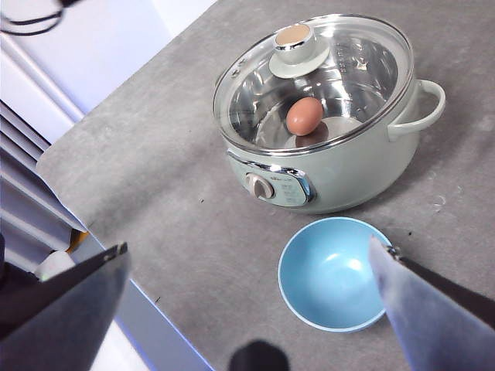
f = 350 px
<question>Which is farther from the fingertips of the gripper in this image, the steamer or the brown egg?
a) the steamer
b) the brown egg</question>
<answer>b)</answer>
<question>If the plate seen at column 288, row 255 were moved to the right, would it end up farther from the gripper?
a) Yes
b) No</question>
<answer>a)</answer>
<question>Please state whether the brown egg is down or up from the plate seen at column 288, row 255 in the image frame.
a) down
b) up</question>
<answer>b)</answer>
